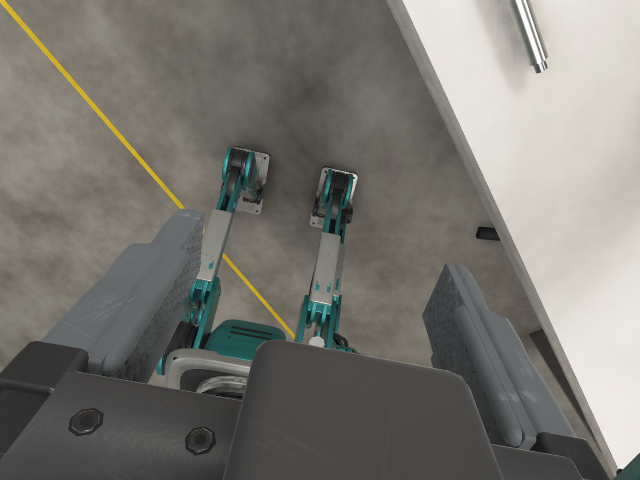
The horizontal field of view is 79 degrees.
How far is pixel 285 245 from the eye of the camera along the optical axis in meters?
1.362

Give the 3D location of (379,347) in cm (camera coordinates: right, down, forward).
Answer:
(24.0, 43.4, 157.9)

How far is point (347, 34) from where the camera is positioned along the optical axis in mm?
1040

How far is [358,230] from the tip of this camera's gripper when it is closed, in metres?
1.174

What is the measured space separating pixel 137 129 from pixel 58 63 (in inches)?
10.14

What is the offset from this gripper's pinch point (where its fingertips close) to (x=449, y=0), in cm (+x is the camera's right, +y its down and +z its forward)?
(11.1, -21.6, 17.8)

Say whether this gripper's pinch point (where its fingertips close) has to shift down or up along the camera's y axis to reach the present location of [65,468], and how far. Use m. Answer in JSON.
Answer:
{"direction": "down", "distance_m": 0.021}

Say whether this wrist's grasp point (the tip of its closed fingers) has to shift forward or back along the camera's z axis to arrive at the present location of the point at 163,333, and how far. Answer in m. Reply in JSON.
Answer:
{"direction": "back", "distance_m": 0.036}

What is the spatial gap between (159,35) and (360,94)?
1.866ft

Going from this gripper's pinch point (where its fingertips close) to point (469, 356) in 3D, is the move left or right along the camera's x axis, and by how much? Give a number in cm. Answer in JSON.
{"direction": "right", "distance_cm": 4.6}

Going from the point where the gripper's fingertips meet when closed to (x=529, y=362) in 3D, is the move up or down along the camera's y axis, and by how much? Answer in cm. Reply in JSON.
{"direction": "down", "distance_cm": 2.4}

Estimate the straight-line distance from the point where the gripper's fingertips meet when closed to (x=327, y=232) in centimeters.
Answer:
56.9

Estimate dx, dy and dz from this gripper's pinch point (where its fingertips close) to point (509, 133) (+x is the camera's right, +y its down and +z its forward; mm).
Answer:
(188, -117, 230)

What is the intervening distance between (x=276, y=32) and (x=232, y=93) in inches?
8.09

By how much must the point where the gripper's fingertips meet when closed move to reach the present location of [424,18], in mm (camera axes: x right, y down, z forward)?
(92, -205, 185)

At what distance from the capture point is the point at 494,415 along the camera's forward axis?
9.9 cm

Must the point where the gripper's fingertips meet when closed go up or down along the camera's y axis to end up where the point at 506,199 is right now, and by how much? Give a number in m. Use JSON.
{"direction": "up", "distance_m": 0.055}

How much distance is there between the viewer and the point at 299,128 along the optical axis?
1.164 metres

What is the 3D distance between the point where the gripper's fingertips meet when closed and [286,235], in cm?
119.0

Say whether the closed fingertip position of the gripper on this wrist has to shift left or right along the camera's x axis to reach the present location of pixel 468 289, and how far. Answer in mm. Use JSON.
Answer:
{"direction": "right", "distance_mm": 53}
